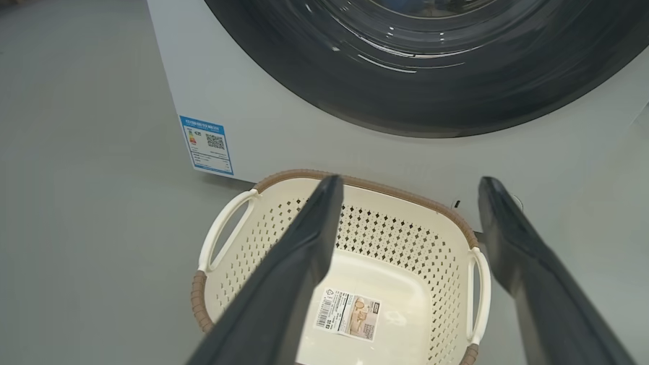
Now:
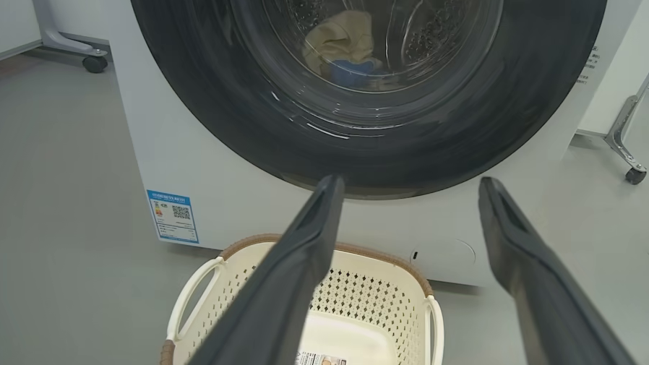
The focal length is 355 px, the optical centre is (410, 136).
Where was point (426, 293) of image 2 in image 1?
[471, 245]
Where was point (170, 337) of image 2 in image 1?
[202, 267]
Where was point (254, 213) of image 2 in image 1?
[289, 147]
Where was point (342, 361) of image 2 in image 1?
[376, 304]
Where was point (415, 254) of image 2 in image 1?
[457, 203]
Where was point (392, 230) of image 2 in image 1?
[435, 176]
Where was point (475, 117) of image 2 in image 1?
[550, 49]
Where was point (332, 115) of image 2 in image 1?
[378, 41]
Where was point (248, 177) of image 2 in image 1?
[283, 107]
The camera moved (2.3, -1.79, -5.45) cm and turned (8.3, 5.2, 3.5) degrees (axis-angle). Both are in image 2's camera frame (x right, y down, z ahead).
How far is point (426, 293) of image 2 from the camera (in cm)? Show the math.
Same point in image 1: (471, 245)
Lens distortion: small
Without the rotation = (471, 245) rotated by (-8.3, -5.2, -3.5) degrees = (449, 299)
Disparity in x = 449 − 426 = 23 px
Pixels from centre = 449 − 410 = 39 px
Depth = (focal length × move right − pixels from centre × move ahead) / disparity = (355 × 2.3 − 39 × (-5.45)) / 23 = (816.5 − (-212.55)) / 23 = 1029.05 / 23 = 44.7 cm
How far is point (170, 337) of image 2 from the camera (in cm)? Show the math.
Same point in image 1: (202, 267)
Lens distortion: too large to triangulate
Depth by eye ≈ 34.6 cm
